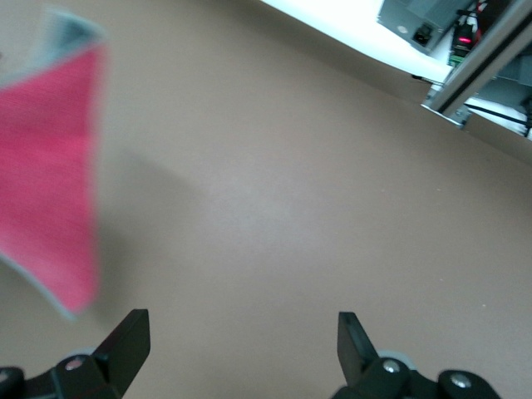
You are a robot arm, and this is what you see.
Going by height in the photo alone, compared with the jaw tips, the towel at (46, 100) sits higher.
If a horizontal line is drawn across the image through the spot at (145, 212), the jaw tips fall below it.
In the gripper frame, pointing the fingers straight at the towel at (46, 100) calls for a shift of 19.8 cm left and 13.8 cm up.
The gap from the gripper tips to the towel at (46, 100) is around 28.8 cm.
